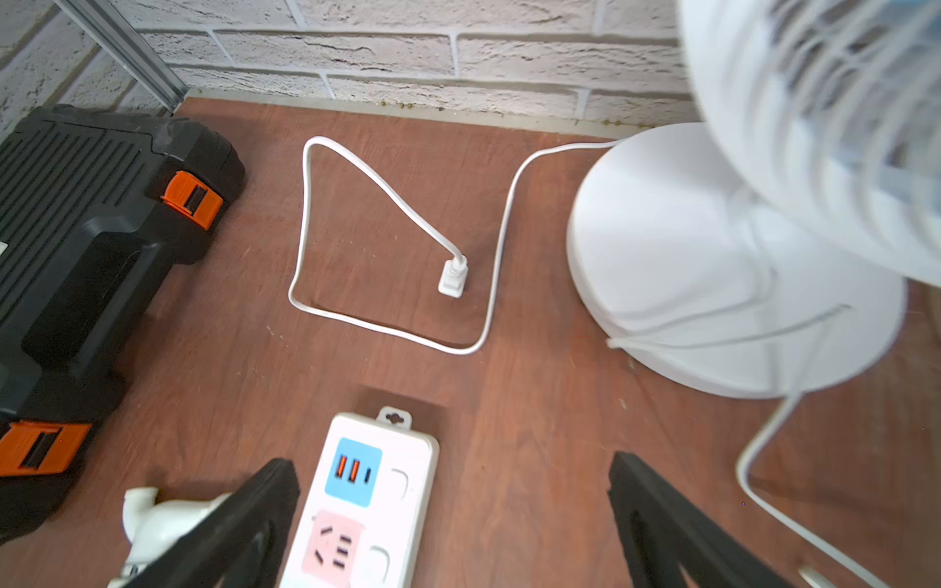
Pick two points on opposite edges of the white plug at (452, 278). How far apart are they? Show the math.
Real span: about 3.2 cm
Edges: (448, 295), (459, 256)
Span in the image = sqrt((459 - 448)^2 + (295 - 256)^2) = 41 px
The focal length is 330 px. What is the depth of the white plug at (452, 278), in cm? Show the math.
Distance from the camera = focal length * real span / span in the image = 330 * 3.2 / 41 = 25.8 cm
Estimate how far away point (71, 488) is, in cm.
29.0
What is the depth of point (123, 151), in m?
0.324
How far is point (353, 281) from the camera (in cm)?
31.7
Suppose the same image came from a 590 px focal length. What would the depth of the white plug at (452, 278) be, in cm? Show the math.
Distance from the camera = focal length * real span / span in the image = 590 * 3.2 / 41 = 46.0 cm
